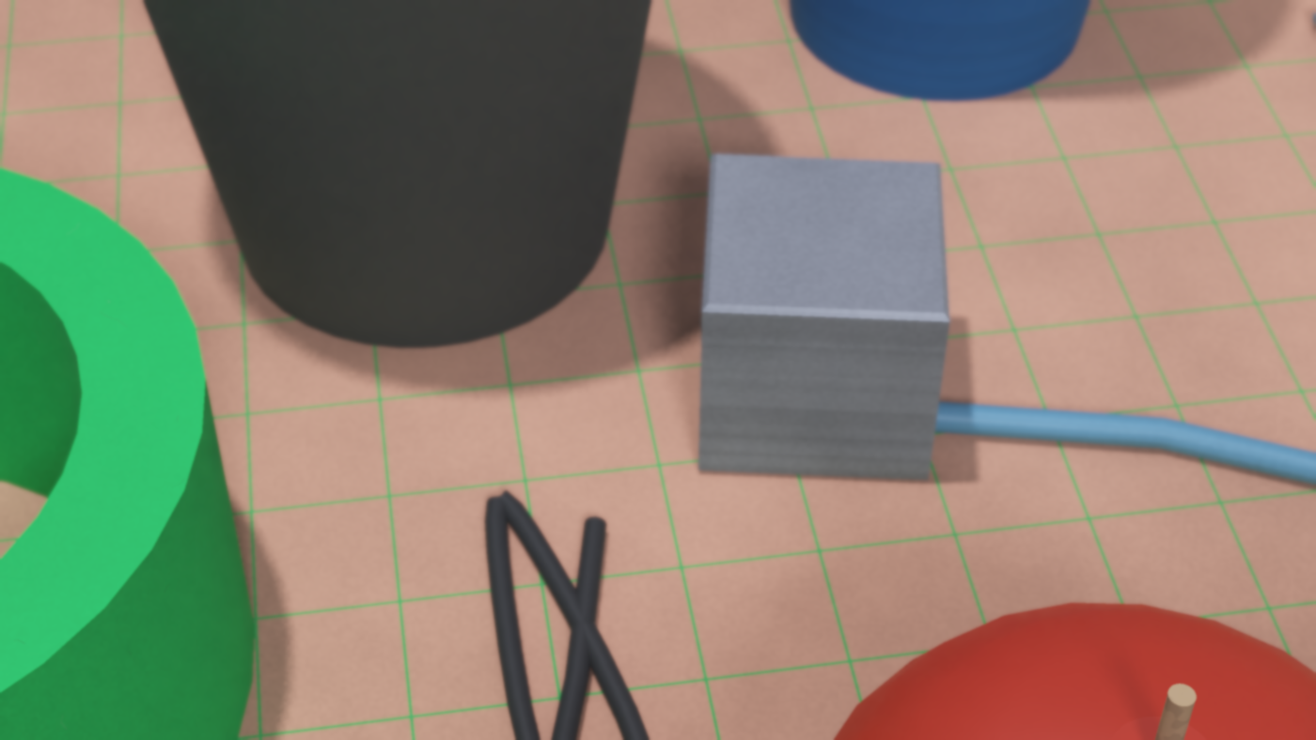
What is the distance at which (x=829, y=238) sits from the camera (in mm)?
306

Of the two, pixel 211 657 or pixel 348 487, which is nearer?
pixel 211 657

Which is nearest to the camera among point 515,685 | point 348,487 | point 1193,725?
point 1193,725

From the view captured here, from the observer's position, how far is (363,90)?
0.292m

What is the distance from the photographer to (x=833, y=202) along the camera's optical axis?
311 millimetres

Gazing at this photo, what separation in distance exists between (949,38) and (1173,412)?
0.260 feet

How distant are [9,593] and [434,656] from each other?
2.73 inches

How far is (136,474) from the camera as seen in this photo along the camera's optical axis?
0.254m

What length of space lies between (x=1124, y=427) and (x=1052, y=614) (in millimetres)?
98

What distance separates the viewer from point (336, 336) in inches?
13.34

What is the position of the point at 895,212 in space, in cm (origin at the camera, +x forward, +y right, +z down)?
(31.0, 3.3, -2.2)

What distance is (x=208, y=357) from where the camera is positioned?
0.336 metres

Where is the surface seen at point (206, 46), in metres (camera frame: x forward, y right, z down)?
(0.296, -0.061, -0.043)

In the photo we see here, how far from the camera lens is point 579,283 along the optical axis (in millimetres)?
347

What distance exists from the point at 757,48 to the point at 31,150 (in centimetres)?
12.6

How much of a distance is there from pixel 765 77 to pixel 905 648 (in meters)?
0.126

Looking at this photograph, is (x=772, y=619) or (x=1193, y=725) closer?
(x=1193, y=725)

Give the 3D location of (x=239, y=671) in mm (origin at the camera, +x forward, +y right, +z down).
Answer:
(285, -54, 39)

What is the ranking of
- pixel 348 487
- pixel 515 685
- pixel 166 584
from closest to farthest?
pixel 166 584 → pixel 515 685 → pixel 348 487

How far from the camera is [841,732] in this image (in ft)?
0.756

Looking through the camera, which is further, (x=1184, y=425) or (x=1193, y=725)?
(x=1184, y=425)

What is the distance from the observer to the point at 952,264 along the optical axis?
0.352 meters

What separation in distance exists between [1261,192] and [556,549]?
0.138 meters
